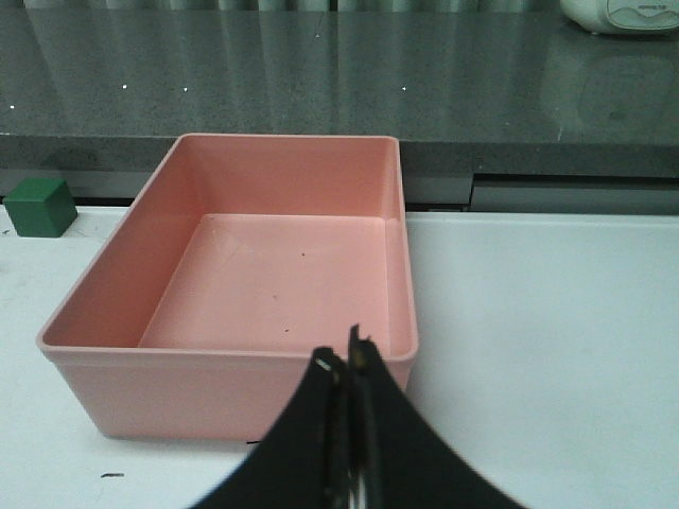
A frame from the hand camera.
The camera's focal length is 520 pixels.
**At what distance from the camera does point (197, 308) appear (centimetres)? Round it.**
I'd estimate 49 centimetres.

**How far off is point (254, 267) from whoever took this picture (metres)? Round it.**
Roughly 0.54 metres from the viewpoint.

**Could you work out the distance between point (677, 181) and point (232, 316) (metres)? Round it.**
Best guess: 0.52 metres.

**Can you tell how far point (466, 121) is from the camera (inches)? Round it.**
Point (466, 121) sits about 25 inches away.

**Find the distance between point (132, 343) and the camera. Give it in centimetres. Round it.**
Roughly 44 centimetres.

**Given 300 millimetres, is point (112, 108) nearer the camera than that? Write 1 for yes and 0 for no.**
0

